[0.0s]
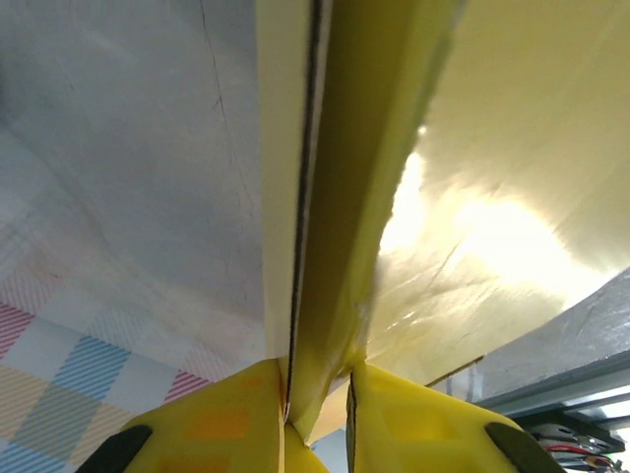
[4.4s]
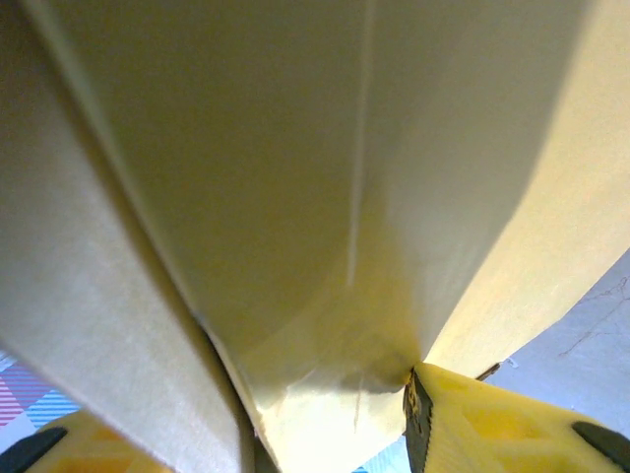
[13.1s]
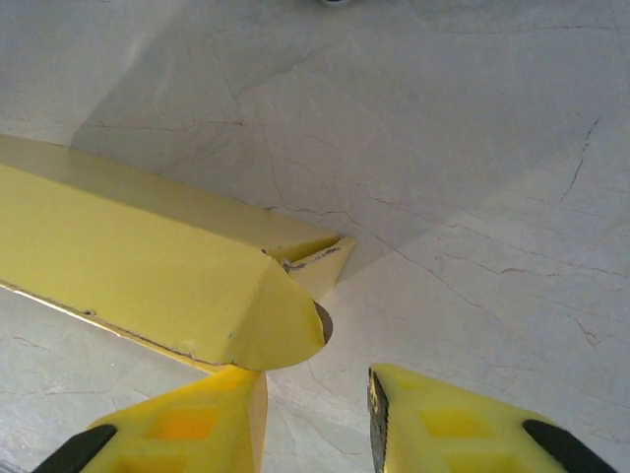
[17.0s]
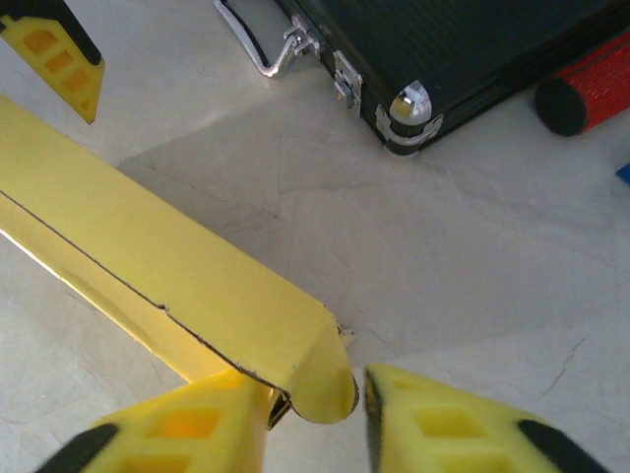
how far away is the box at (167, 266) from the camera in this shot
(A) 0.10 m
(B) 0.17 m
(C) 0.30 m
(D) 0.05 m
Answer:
A
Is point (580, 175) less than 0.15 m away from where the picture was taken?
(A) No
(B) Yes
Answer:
A
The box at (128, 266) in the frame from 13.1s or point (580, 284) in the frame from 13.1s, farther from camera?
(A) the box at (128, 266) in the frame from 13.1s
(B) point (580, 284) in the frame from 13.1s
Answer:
B
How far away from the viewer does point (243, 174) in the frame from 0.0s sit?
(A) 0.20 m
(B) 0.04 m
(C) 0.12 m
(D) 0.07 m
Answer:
A
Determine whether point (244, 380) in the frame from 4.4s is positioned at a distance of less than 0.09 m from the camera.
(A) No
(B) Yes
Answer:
B
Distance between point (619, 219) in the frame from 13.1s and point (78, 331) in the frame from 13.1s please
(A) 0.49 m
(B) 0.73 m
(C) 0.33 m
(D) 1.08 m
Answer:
C
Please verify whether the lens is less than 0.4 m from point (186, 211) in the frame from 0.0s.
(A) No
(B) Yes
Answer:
B
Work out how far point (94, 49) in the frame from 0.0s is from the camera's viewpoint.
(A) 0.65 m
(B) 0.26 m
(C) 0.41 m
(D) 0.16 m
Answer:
D
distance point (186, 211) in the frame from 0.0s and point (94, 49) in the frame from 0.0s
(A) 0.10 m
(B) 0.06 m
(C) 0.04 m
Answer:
A
